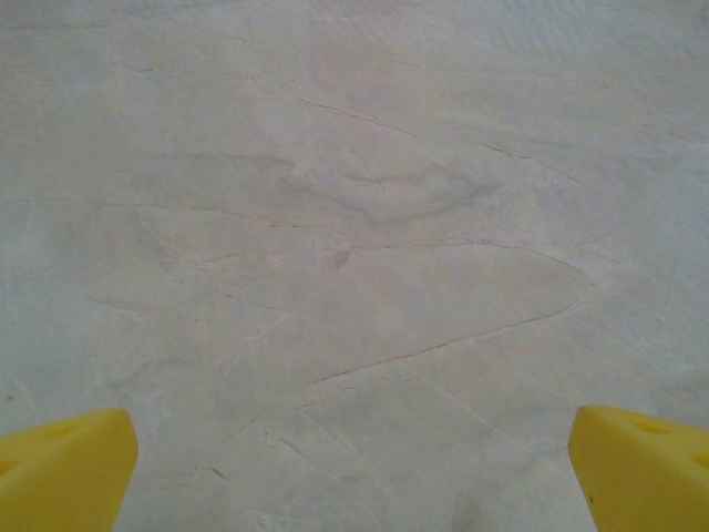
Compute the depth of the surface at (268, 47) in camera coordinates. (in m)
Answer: Roughly 0.269 m
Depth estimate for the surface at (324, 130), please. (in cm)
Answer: Roughly 22.4 cm
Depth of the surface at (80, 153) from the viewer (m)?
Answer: Roughly 0.211 m
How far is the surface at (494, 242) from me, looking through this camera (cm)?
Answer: Roughly 18.5 cm
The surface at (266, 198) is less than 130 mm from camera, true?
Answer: No
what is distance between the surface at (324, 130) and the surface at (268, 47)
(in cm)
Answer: Roughly 8.8 cm
